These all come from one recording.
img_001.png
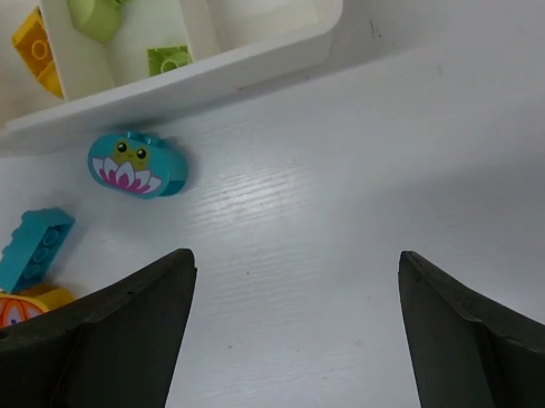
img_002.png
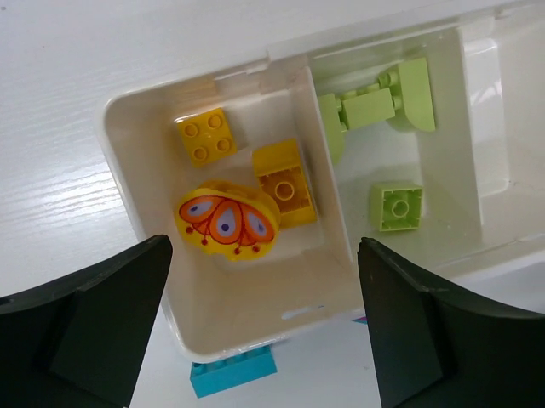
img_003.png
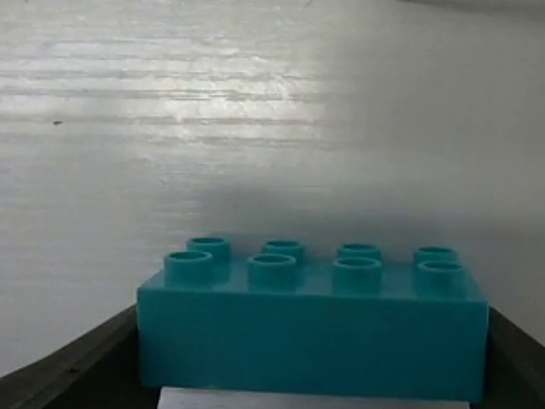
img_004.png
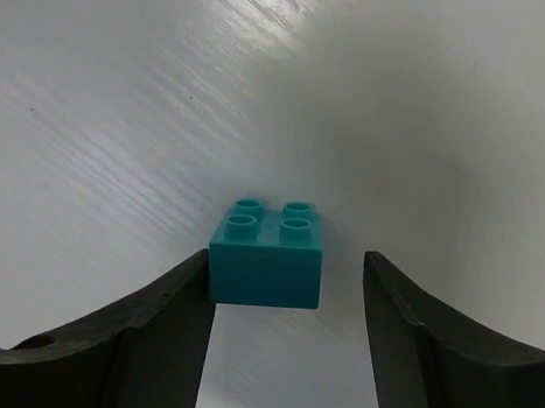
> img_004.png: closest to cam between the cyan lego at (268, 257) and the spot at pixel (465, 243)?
the cyan lego at (268, 257)
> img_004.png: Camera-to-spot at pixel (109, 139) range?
0.152 metres
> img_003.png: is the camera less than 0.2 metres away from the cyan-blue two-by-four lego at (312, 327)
yes
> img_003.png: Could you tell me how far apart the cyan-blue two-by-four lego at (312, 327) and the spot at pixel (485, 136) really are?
0.056 metres
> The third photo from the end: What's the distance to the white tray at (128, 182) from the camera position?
0.154 metres
